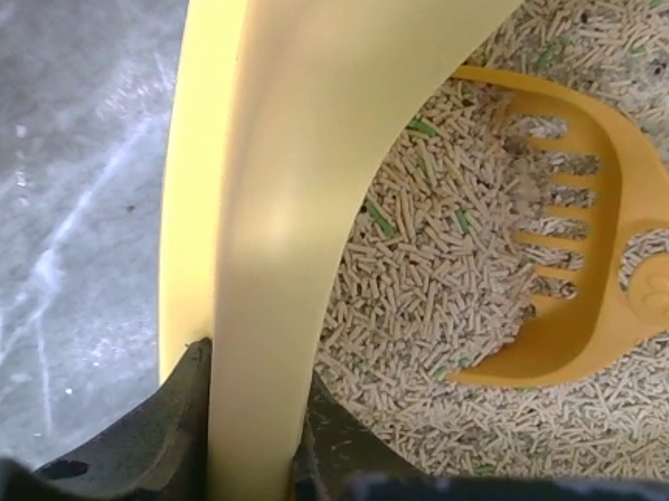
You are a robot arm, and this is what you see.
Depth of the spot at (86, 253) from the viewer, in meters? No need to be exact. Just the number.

0.26

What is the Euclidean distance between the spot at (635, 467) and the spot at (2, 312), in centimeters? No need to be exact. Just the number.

28

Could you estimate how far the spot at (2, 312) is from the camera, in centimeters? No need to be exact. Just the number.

26

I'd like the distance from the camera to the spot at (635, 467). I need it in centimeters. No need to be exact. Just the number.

24

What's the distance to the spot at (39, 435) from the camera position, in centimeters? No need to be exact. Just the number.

28

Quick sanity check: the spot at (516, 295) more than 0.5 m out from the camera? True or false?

False

